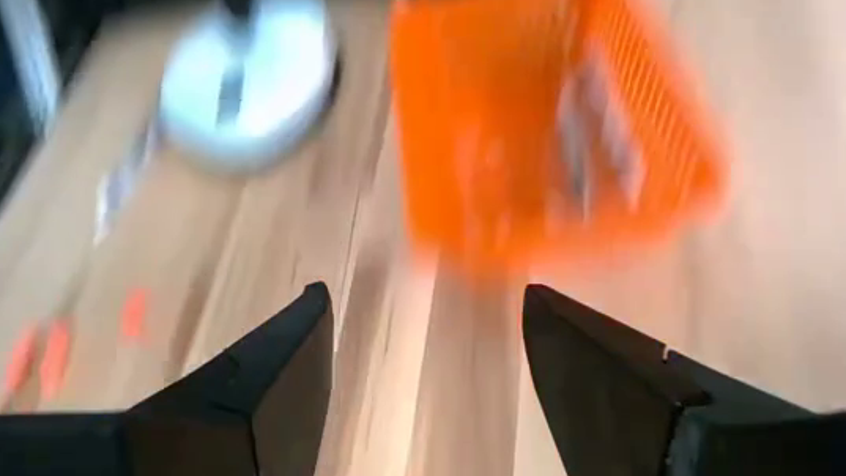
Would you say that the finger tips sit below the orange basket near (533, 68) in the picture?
Yes.
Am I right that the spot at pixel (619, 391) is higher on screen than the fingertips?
No.
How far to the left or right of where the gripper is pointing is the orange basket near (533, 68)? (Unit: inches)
2.8 in right.
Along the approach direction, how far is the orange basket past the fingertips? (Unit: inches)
8.0 in.
